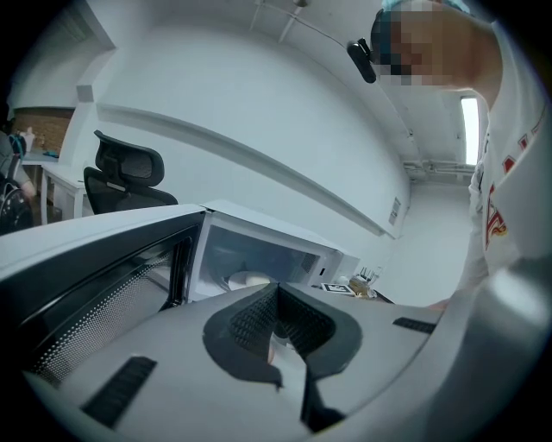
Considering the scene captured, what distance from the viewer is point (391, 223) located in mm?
2178

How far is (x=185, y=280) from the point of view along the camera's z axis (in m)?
0.200

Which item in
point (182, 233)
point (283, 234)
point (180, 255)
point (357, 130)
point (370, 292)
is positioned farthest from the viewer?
point (370, 292)

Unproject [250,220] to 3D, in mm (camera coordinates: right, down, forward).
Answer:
(-52, -1, 270)

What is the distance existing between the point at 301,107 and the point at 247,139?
0.729m

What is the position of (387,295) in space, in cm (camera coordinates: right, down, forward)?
(254.5, 170.1, 216.9)

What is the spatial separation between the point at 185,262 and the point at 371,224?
275.1 centimetres

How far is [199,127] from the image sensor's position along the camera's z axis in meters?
0.892

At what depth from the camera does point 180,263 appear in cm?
18.6

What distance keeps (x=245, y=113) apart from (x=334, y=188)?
1.256m

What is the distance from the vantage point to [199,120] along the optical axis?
86.7 cm

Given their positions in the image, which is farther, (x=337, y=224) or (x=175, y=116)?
(x=337, y=224)

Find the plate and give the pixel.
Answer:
(241, 279)

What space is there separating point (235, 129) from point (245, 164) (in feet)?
1.143

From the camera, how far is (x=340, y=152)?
1406 mm

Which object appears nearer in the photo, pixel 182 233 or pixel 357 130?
pixel 182 233

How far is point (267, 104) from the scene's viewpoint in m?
1.016

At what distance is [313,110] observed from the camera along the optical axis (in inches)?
46.28
